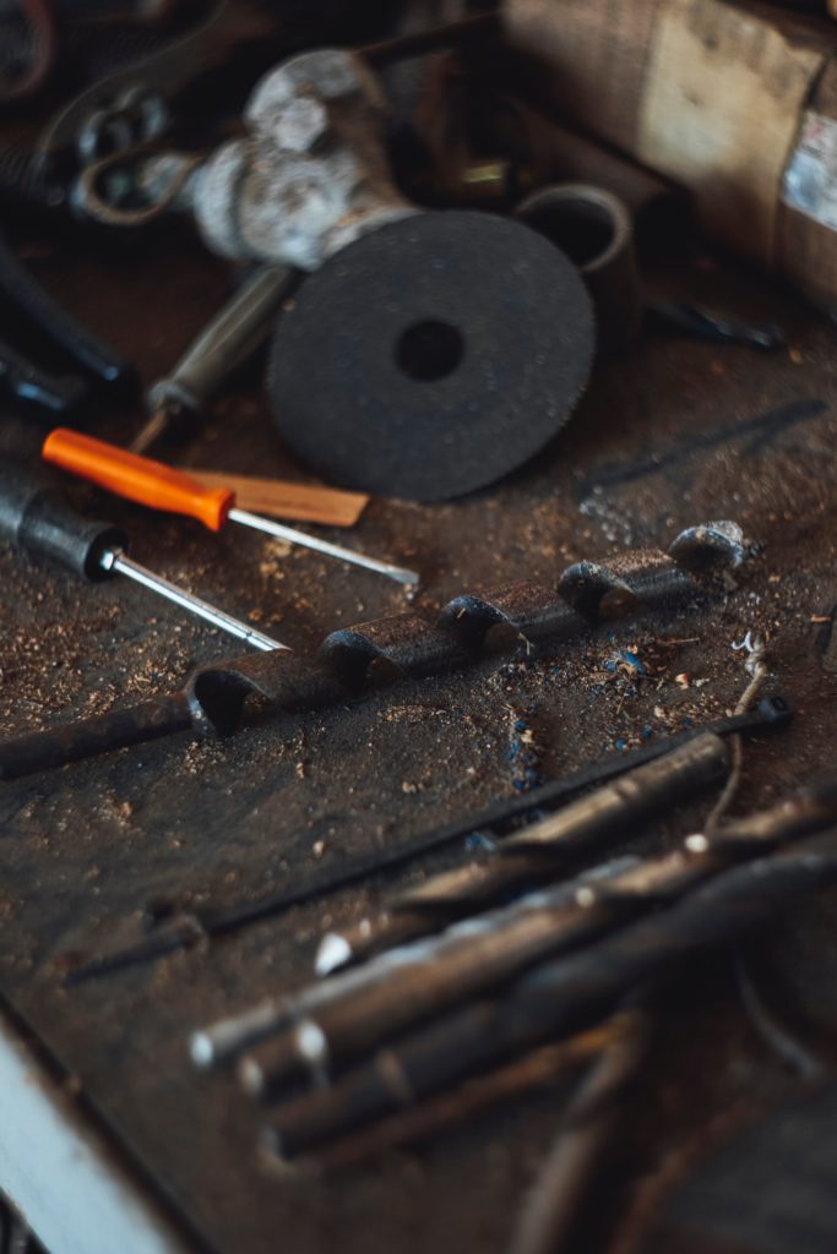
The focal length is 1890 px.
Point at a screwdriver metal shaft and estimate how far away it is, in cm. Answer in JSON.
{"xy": [322, 546], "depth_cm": 59.7}
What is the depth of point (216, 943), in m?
0.474
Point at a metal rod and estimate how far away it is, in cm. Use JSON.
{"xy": [534, 849], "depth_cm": 46.9}
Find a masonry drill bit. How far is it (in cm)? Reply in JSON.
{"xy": [325, 991], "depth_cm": 42.5}
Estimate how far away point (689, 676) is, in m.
0.543
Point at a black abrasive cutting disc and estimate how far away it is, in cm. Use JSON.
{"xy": [431, 356], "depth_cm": 65.2}
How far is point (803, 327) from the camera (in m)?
0.693
